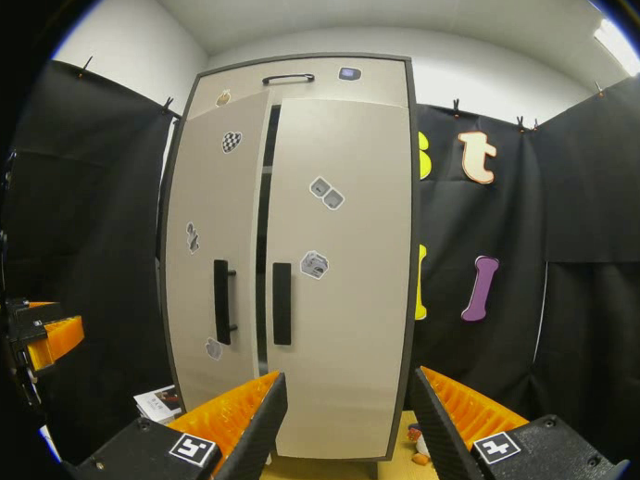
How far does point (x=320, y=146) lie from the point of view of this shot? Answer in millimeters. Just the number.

445

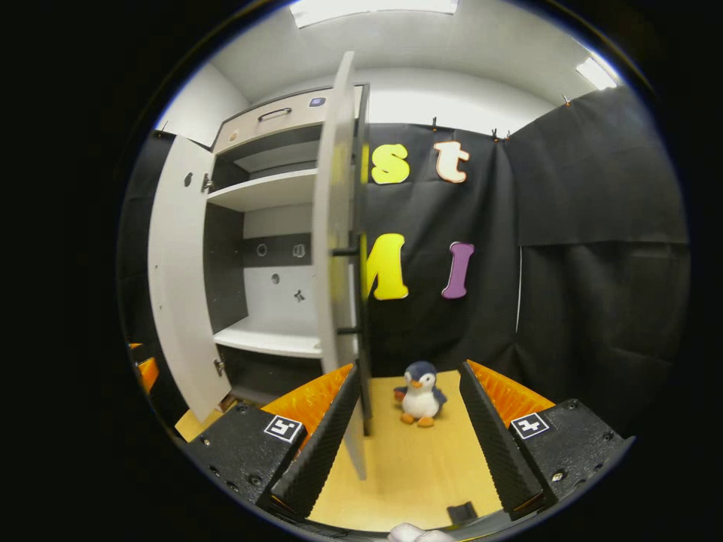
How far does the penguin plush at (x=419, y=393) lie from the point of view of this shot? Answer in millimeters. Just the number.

599

